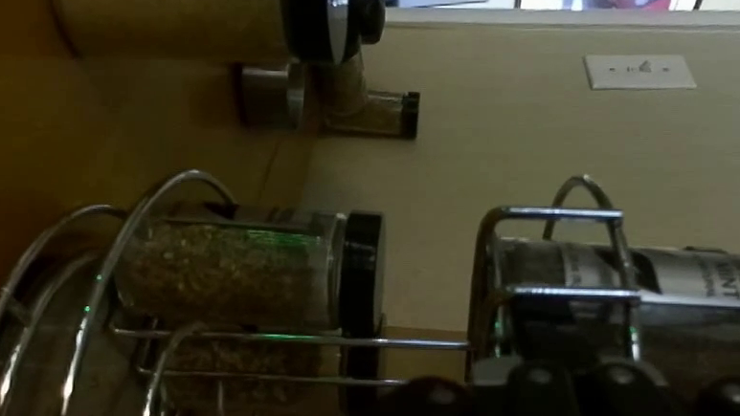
[INFO] pixel column 235, row 184 distance from lens: 42.2 centimetres.
[INFO] camera range to pixel column 618, row 187: 60.7 centimetres.
[INFO] depth of pixel column 176, row 296: 21.9 centimetres.
[INFO] farthest of pixel column 510, row 77 and pixel column 646, row 152: Pixel column 510, row 77.
[INFO] estimated depth of pixel column 366, row 124: 67.0 centimetres.
[INFO] estimated depth of pixel column 96, row 402: 23.9 centimetres.
[INFO] straight-line distance pixel column 176, row 296 to pixel column 646, row 152: 53.0 centimetres.
